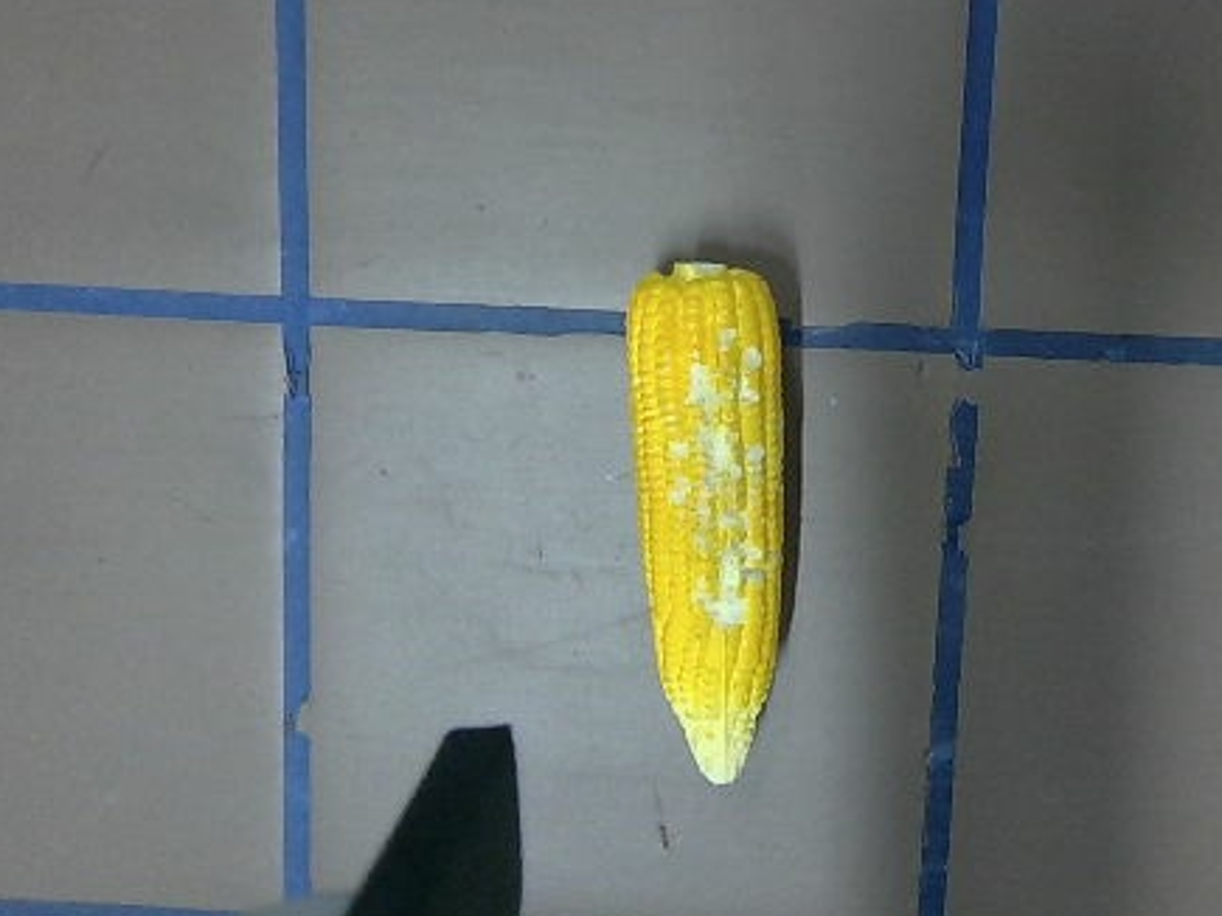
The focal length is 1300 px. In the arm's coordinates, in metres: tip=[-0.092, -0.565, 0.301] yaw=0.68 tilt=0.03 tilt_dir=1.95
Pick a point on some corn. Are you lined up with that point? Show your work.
Corn: pixel (703, 349)
Spot straight below the gripper: (838, 372)
Error right in the image ~ -0.044 m
Error up in the image ~ 0.016 m
Image right, in the arm's axes = (cos(yaw), sin(yaw)) = (cos(0.68), sin(0.68)) = (0.778, 0.629)
Image up, in the arm's axes = (-sin(yaw), cos(yaw)) = (-0.629, 0.778)
Move = error right * image right + error up * image up = -0.044 * (0.778, 0.629) + 0.016 * (-0.629, 0.778) = (-0.044, -0.015) m
Goal = tip + move = (-0.092, -0.565) + (-0.044, -0.015) = (-0.136, -0.580) m
Distance to move = sqrt((-0.044)**2 + (-0.015)**2) = 0.046 m
Lined up (within 0.02 m)? 0.046 >= 0.02, so no
